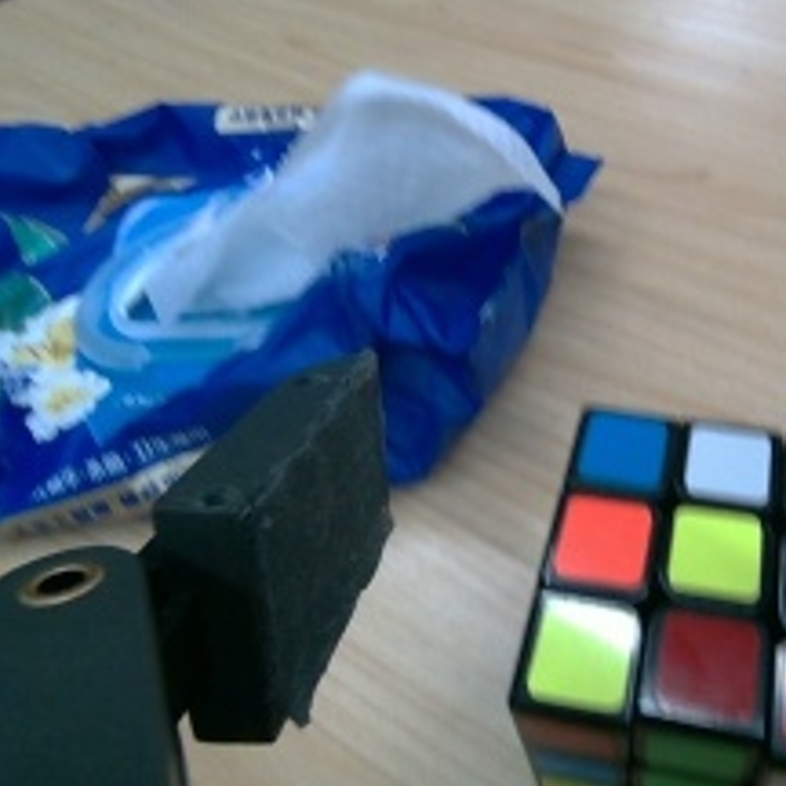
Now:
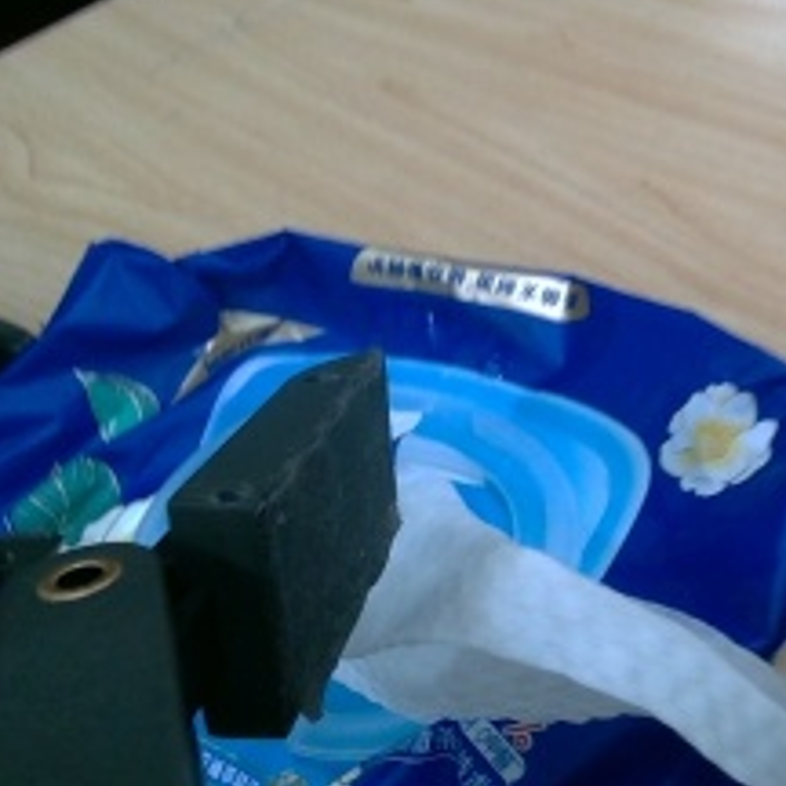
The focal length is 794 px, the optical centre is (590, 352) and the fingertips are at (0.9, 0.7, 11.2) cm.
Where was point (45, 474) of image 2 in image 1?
out of view
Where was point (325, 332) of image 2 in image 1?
[199, 181]
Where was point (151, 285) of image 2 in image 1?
[54, 152]
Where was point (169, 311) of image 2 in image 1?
[70, 168]
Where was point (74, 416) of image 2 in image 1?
[1, 243]
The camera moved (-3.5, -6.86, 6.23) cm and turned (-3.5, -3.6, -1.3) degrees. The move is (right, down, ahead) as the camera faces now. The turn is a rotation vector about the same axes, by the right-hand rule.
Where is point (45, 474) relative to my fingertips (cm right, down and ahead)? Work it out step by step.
Same point in image 1: out of view, so can't triangulate
Depth by eye ≈ 18.4 cm
Right of the camera ≈ -12.8 cm
Down from the camera ≈ 2.9 cm
From the fingertips = (right, down, depth) - fingertips = (-12.8, 2.9, 18.4) - (0.9, 0.7, 11.2) = (-13.7, 2.2, 7.2) cm
Between the fingers? no
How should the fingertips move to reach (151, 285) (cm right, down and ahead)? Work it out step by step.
Same point in image 1: (54, 152)
Lens distortion: small
With the camera's turn undone = (54, 152) rotated by (3.5, 3.6, 1.3) degrees = (120, 97)
Disparity in y = 97 - 285 = -188 px
Pixels from centre = 97 - 352 = -255 px
Depth = (focal length · move down - pixels from centre · move ahead) / disparity = (794 · (-6.86) - (-255) · 6.23) / (-188) = (-5446.84 - (-1588.65)) / (-188) = -3858.19 / (-188) = 20.5 cm
Right of the camera ≈ -11.5 cm
Down from the camera ≈ -1.7 cm
From the fingertips = (right, down, depth) - fingertips = (-11.5, -1.7, 20.5) - (0.9, 0.7, 11.2) = (-12.4, -2.4, 9.3) cm
Between the fingers? no
